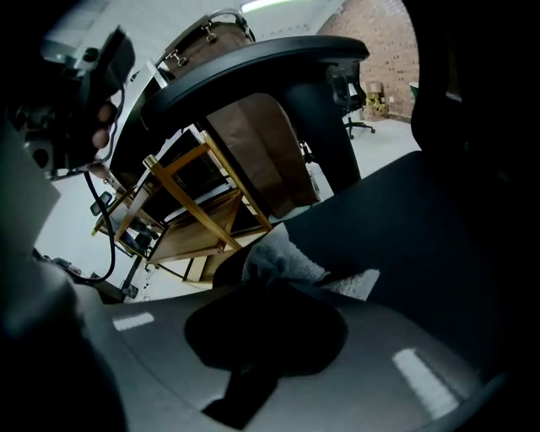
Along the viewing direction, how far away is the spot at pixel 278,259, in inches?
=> 4.5 in.
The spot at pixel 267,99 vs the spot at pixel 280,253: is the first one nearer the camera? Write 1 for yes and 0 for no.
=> 0
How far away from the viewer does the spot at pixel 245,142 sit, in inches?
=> 16.9 in.
